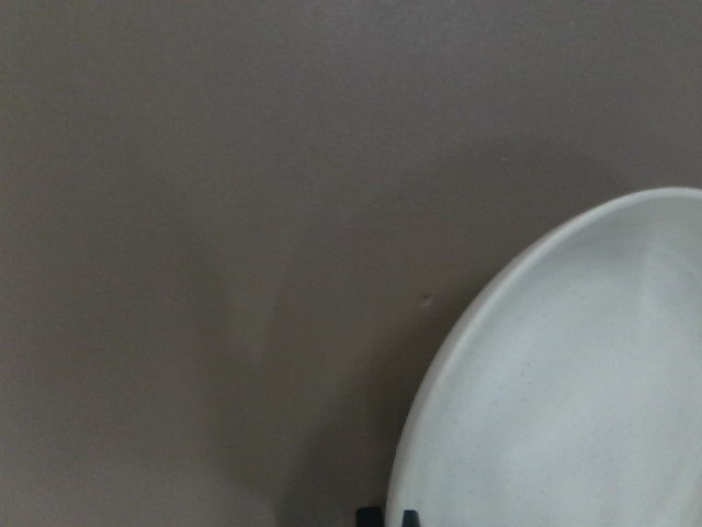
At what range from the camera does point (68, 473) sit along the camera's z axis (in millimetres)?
131

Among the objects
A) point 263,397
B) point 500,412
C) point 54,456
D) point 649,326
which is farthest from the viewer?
point 649,326

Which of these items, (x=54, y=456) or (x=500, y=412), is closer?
(x=54, y=456)

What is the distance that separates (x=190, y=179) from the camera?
0.445 feet

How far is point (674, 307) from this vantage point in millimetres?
193

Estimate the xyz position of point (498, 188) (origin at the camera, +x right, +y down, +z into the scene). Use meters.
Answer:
(0.051, -0.027, 0.177)

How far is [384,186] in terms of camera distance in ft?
0.523

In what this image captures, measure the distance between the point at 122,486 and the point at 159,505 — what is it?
0.012 metres

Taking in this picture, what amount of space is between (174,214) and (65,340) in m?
0.042

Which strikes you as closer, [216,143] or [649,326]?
[216,143]

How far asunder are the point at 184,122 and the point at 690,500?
240 millimetres

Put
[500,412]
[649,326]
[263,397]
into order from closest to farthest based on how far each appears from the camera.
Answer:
[263,397], [500,412], [649,326]

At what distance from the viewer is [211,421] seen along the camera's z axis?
144 mm

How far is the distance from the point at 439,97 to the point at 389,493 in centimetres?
12.8

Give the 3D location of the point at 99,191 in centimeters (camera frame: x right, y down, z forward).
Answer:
(-6.3, -1.9, 12.7)

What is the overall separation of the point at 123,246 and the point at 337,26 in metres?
0.086

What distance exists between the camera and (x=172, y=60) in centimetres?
13.1

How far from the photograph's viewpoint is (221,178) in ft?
0.456

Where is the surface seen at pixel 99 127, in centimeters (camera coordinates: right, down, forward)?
(-6.2, -3.4, 12.6)

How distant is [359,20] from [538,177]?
0.083 metres

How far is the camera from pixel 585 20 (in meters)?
0.186

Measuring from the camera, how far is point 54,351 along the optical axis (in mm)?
127
